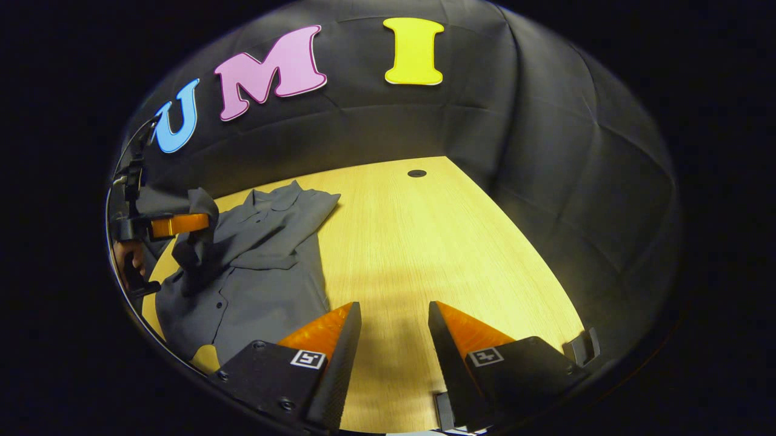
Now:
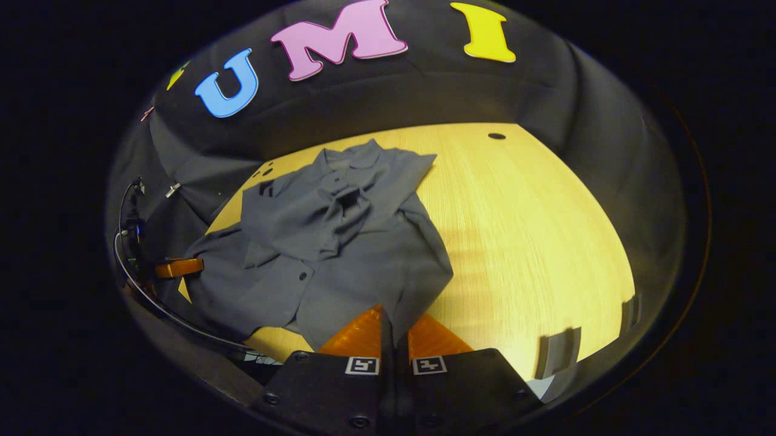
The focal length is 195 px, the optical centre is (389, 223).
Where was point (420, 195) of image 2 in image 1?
[319, 236]
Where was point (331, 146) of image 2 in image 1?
[261, 188]
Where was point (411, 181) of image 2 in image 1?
[312, 222]
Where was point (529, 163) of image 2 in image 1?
[443, 195]
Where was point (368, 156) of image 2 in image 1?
[287, 198]
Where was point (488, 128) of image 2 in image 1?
[411, 165]
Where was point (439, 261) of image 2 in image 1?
[320, 304]
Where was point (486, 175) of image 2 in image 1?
[390, 214]
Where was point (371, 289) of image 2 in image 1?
[264, 326]
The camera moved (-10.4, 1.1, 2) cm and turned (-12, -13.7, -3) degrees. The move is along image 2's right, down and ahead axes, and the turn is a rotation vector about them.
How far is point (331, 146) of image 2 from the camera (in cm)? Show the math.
In image 1: (261, 188)
Lens distortion: too large to triangulate
Depth ≈ 65.1 cm
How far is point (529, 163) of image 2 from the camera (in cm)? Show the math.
In image 1: (443, 195)
Lens distortion: too large to triangulate
Depth ≈ 36.4 cm
